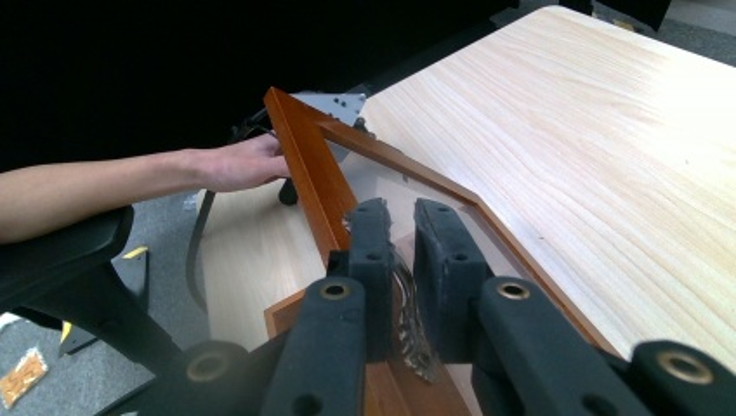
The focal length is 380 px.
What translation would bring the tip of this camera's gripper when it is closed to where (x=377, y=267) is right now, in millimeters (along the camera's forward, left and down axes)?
(-34, 7, 6)

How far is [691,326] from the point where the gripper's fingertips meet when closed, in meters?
0.275

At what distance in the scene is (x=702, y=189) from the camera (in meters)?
0.320

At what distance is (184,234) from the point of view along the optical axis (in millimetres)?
1572

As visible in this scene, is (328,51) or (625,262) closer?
(625,262)

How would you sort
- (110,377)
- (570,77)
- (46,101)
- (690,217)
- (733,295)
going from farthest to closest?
(110,377), (46,101), (570,77), (690,217), (733,295)

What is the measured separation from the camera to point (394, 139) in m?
0.482

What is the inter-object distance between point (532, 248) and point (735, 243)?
0.470 feet

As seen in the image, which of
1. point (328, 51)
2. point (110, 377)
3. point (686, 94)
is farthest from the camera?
point (110, 377)

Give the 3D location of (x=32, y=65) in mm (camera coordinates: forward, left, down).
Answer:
(540, 483, -206)

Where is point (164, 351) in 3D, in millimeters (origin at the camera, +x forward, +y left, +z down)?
(552, 299, 212)

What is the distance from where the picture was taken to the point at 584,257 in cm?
31.4

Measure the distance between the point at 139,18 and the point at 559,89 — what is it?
23.83 inches

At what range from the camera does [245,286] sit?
40.5cm

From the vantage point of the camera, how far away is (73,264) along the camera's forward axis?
36.6cm

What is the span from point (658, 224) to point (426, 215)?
314mm

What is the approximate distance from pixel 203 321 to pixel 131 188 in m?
1.007

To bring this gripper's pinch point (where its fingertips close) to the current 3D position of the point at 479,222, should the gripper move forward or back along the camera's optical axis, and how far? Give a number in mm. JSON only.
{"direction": "forward", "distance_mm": 207}

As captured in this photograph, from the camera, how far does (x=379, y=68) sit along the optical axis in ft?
2.562

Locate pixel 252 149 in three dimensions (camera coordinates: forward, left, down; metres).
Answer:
(0.379, 0.115, -0.058)

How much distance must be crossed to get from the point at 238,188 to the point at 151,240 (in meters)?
1.480

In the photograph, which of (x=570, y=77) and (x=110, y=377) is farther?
(x=110, y=377)

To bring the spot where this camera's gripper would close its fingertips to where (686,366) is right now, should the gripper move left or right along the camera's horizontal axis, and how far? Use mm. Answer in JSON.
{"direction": "right", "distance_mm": 38}

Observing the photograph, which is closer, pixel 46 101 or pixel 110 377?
pixel 46 101

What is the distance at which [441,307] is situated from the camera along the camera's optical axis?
3.11 inches

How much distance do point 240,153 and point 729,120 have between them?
471 mm

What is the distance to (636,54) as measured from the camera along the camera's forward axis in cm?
44.6
